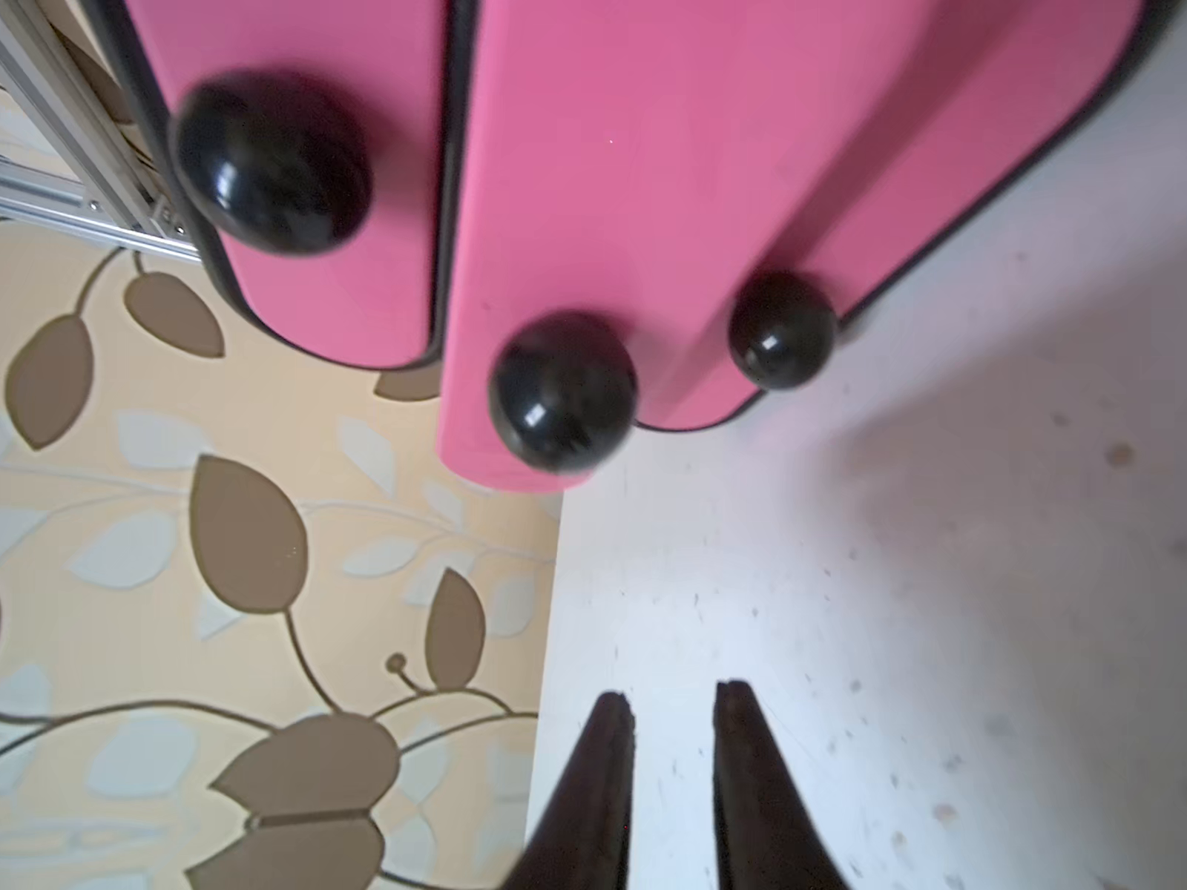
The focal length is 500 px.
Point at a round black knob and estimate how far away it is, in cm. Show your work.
Pixel: (268, 150)
Edges: (231, 234), (314, 87)
Apparent size = sqrt((314 - 231)^2 + (234 - 87)^2) = 169 px
Actual size ≈ 2.9 cm
Distance = focal length * actual size / apparent size = 500 * 2.9 / 169 = 8.6 cm
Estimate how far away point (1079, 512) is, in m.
0.099
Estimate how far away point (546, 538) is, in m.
0.592
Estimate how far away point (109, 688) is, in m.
0.401
